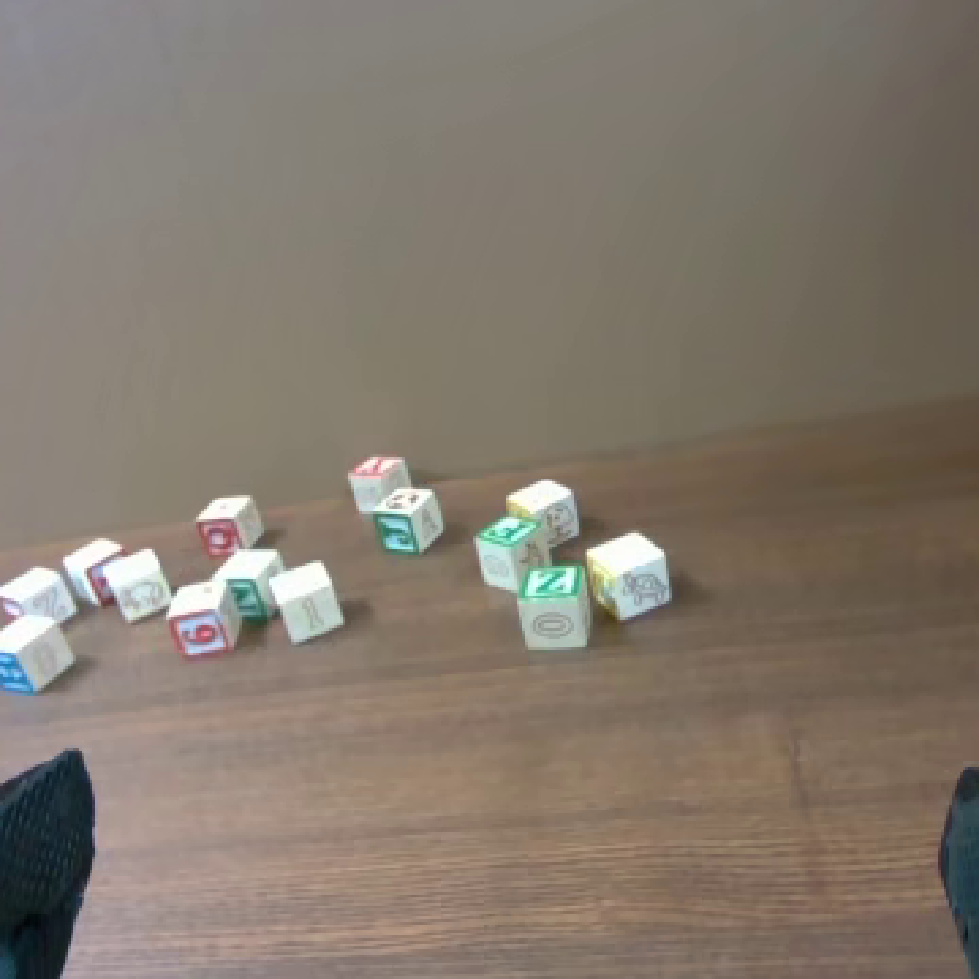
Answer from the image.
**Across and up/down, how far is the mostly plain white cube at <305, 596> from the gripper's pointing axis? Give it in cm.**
11.7 cm to the left and 18.1 cm down

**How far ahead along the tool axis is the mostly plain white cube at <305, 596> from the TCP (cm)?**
33.7 cm

